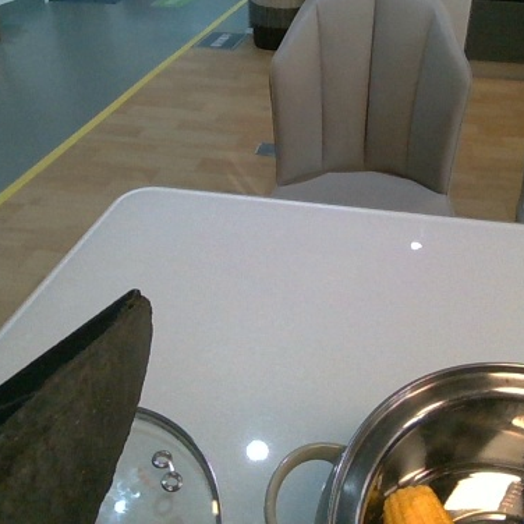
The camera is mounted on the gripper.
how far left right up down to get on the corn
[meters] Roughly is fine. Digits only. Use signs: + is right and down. 0.04, 0.27
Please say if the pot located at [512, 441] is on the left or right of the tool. right
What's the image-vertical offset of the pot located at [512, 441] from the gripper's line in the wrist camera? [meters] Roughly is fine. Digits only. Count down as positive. 0.26
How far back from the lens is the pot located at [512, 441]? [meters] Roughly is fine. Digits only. 0.38
